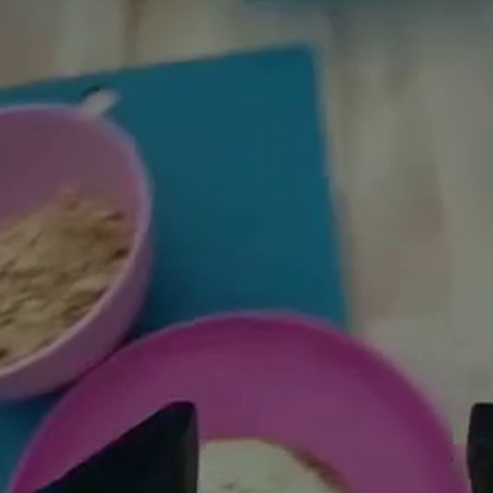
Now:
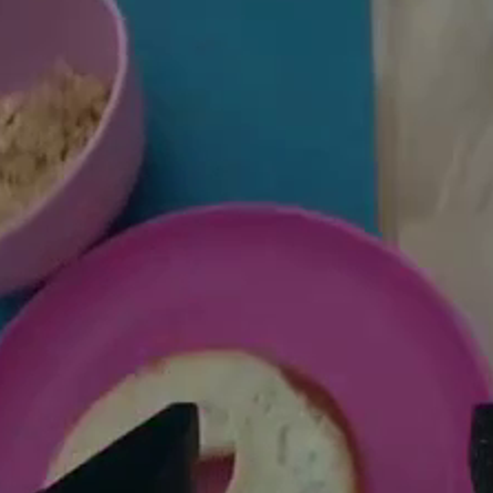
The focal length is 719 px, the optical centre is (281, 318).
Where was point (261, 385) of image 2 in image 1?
[275, 466]
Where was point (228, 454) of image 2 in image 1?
out of view
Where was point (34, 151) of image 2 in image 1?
[56, 269]
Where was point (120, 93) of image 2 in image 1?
[145, 225]
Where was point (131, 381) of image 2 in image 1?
hidden
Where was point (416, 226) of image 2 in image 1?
[380, 323]
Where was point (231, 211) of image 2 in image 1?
[233, 317]
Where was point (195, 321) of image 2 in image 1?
[205, 411]
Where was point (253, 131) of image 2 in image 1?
[236, 243]
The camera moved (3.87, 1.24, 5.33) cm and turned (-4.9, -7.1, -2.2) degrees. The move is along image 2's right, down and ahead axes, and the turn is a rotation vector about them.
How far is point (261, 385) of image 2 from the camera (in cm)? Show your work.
Same point in image 1: (275, 466)
Lens distortion: small
Without the rotation = (275, 466) rotated by (4.9, 7.1, 2.2) degrees = (359, 405)
Shift in x = 359 - 261 = 98 px
Pixels from centre = 359 - 281 = 78 px
Depth = (focal length × move right - pixels from centre × move ahead) / shift = (719 × 3.87 - 78 × 5.33) / 98 = (2782.53 - 415.74) / 98 = 2366.79 / 98 = 24.2 cm
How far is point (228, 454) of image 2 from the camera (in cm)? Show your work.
Same point in image 1: out of view, so can't triangulate
Depth by eye ≈ 23.7 cm
